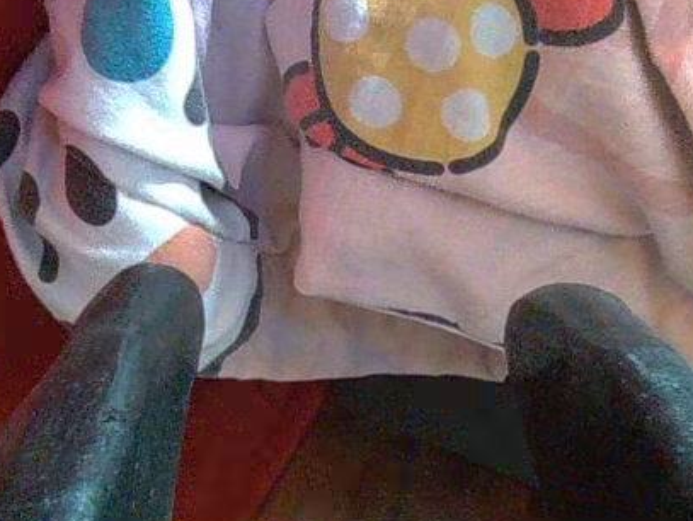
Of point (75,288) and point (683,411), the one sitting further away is point (75,288).
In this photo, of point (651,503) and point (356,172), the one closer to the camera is point (651,503).
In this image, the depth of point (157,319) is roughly 8.4 cm.
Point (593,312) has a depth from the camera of 8.9 cm.
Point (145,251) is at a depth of 17.9 cm.
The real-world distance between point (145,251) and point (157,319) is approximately 10.1 cm.
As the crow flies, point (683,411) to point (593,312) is 2.3 cm.
